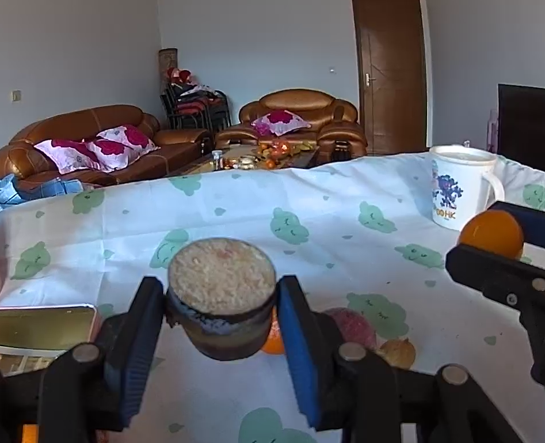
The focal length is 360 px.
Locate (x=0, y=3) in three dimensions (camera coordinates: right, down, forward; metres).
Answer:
(-2.114, -1.737, 1.763)

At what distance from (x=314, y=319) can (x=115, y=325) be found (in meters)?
0.06

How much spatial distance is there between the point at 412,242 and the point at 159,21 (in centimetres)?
490.9

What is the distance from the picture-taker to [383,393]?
0.07 meters

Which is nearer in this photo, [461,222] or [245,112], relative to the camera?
[461,222]

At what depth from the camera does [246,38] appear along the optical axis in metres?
4.01

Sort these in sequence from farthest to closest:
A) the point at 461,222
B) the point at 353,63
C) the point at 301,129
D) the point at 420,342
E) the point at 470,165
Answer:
the point at 353,63 > the point at 301,129 > the point at 461,222 > the point at 470,165 > the point at 420,342

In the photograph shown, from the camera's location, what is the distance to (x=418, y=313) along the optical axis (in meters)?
0.27

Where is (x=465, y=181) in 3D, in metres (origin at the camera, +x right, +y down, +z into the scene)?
(0.243, -0.044, 0.390)

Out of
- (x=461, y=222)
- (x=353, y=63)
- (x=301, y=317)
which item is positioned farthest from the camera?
(x=353, y=63)

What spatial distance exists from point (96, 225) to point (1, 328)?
0.665 ft

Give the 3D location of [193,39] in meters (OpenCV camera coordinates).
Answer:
(-0.994, -2.402, 4.122)

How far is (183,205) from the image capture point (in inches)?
16.93

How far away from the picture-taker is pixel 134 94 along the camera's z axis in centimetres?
374.4

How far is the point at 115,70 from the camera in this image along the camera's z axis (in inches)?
132.77

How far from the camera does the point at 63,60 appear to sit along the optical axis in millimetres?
2602

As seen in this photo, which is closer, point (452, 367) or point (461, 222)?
point (452, 367)

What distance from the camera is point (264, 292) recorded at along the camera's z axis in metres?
0.11

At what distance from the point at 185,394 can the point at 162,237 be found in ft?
0.76

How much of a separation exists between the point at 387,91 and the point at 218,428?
4442mm

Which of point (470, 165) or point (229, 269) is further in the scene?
point (470, 165)

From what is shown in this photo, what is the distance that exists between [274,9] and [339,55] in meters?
0.99

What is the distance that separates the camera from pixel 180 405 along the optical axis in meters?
0.20
